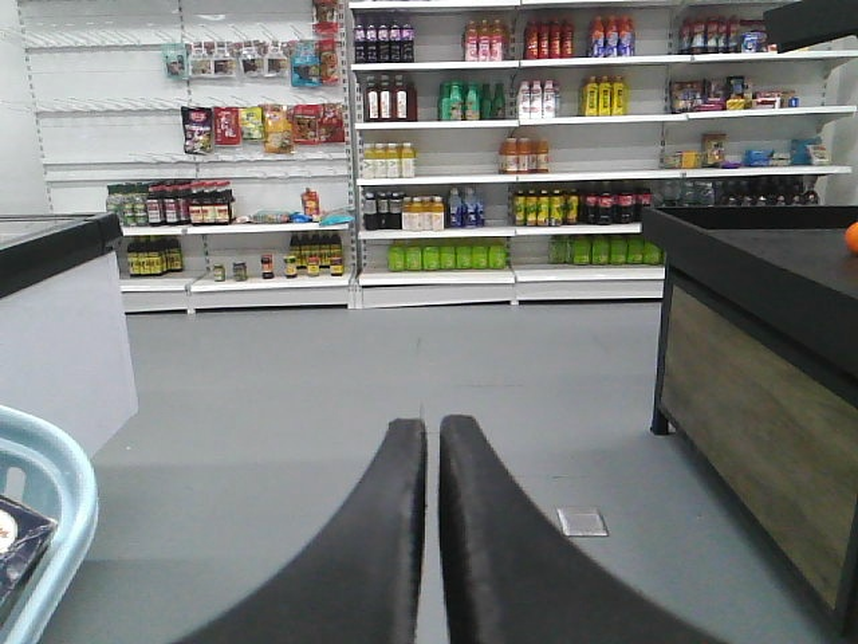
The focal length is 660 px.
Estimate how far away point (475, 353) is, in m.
2.995
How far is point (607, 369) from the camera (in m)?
2.783
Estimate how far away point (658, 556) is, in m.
1.614
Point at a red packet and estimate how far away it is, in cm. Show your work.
Pixel: (228, 124)
Edge pixels: (227, 108), (227, 145)
Size in pixels = 145 - 108 = 37 px
Real size: about 20.9 cm
Distance = focal length * real size / size in pixels = 660 * 20.9 / 37 = 372.8 cm
